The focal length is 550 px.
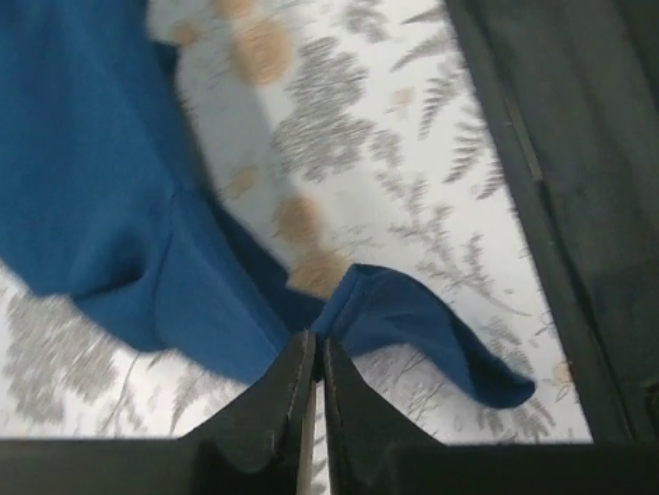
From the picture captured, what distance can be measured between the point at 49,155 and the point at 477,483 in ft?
1.222

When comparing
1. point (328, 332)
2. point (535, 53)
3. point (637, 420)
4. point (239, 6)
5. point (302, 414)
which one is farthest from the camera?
point (239, 6)

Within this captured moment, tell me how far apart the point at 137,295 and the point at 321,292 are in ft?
0.352

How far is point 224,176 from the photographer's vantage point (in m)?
0.336

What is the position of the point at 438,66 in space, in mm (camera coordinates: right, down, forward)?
(61, -101, 313)

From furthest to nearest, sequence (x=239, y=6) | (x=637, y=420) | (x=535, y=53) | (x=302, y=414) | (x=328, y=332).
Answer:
1. (x=239, y=6)
2. (x=535, y=53)
3. (x=637, y=420)
4. (x=328, y=332)
5. (x=302, y=414)

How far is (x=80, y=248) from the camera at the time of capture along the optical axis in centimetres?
33.5

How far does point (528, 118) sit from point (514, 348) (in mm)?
124

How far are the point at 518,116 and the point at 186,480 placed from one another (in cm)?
30.3

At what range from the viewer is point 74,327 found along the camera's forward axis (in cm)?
35.0

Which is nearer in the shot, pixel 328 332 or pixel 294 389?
pixel 294 389

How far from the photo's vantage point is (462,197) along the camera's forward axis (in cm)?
30.2

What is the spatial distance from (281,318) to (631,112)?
211 millimetres

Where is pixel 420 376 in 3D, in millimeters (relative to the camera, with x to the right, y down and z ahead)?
(50, 71, 297)

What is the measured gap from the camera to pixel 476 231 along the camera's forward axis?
0.298 m

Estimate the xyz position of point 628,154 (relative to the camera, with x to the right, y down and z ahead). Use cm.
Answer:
(15.4, -4.8, 28.5)

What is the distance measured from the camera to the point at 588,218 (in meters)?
0.288

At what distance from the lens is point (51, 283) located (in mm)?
346

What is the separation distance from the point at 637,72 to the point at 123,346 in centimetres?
32.9

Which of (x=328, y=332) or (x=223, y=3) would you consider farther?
(x=223, y=3)

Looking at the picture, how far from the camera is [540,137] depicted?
11.69 inches

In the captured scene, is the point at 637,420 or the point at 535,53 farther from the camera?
the point at 535,53

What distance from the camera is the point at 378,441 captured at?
77mm
